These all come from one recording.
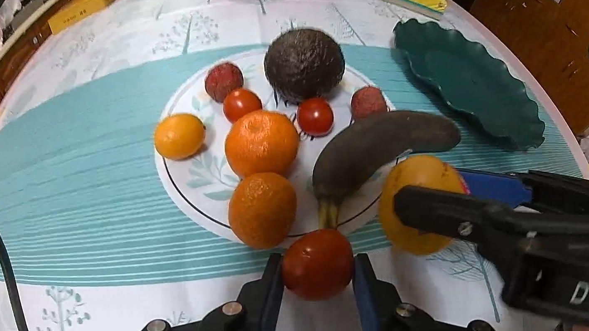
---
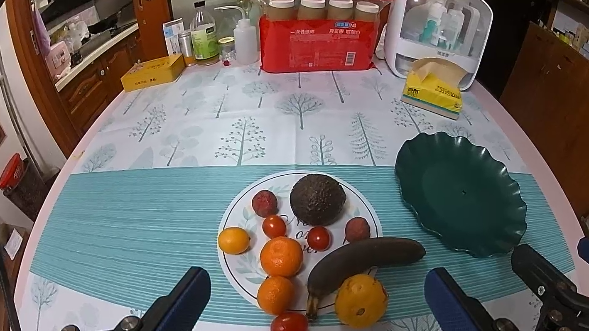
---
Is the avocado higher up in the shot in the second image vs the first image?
no
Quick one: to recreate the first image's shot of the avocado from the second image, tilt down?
yes
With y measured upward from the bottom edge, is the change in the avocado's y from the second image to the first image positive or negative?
positive
